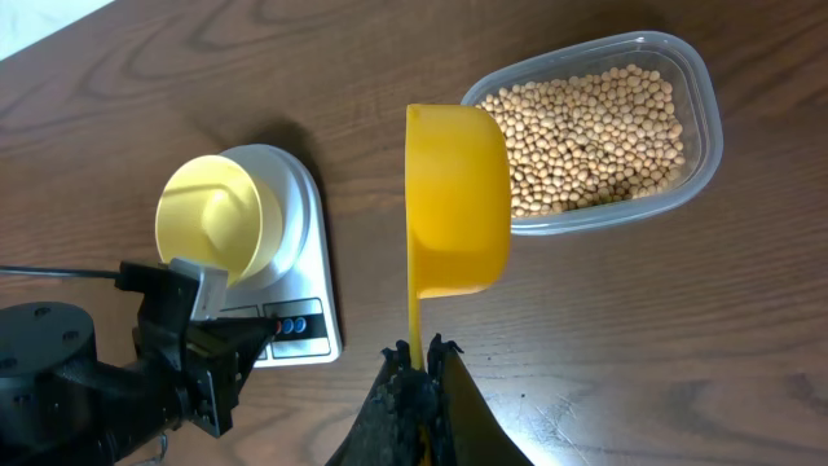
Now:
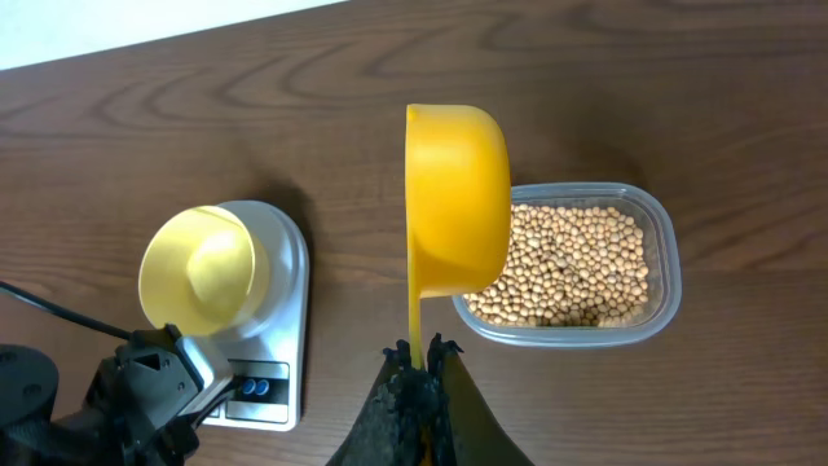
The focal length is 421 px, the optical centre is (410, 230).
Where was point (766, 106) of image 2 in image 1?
out of view
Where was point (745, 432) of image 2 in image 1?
[810, 285]
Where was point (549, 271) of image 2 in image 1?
[569, 151]
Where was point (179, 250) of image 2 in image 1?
[188, 207]
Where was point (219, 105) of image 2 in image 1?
[196, 54]
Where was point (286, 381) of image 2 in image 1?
[321, 315]
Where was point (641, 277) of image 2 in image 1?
[674, 138]
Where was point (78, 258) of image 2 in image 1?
[105, 237]
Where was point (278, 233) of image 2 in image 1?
[282, 172]
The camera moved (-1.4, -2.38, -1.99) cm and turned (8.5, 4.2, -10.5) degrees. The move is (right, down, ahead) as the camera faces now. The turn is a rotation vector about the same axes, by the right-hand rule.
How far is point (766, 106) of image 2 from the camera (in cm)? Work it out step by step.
Match in image 1: out of view, so can't triangulate
Depth ≈ 37.0 cm
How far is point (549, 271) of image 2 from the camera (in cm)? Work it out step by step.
Match in image 1: (569, 151)
Lens distortion: small
With the camera's turn undone = (569, 151) rotated by (-8.5, -4.2, 10.5) degrees = (539, 241)
Disparity in y = 241 − 271 = -30 px
Pixels from centre = 241 − 230 = 11 px
Depth = (focal length × move down − pixels from centre × move ahead) ÷ disparity = (421 × (-2.38) − 11 × (-1.99)) ÷ (-30) = (-1001.98 − (-21.89)) ÷ (-30) = -980.09 ÷ (-30) = 32.7 cm
